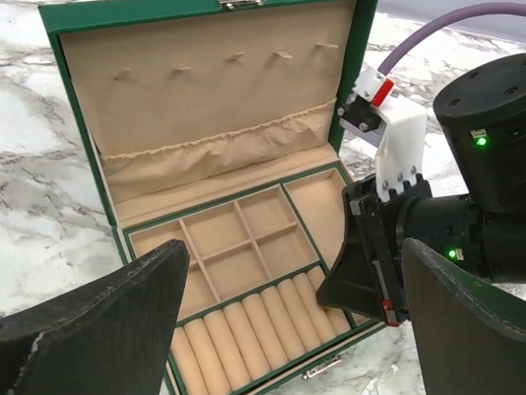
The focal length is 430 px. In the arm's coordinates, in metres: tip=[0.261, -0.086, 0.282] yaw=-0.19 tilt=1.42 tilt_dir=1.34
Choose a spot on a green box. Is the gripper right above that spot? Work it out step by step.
Green box: at (210, 74)
Spot straight below the gripper: (227, 359)
Offset right in the image ≈ -0.042 m
Offset up in the image ≈ 0.179 m
Image right, in the arm's axes = (cos(yaw), sin(yaw)) = (cos(-0.19), sin(-0.19)) = (0.982, -0.189)
Image up, in the arm's axes = (-sin(yaw), cos(yaw)) = (0.189, 0.982)
Move = offset right × image right + offset up × image up = -0.042 × (0.982, -0.189) + 0.179 × (0.189, 0.982) = (-0.007, 0.184) m
Target = tip + move = (0.261, -0.086) + (-0.007, 0.184) = (0.254, 0.098) m
Length of the move = √((-0.007)² + 0.184²) = 0.184 m
Lined up (within 0.02 m)? 0.184 ≥ 0.02, so no
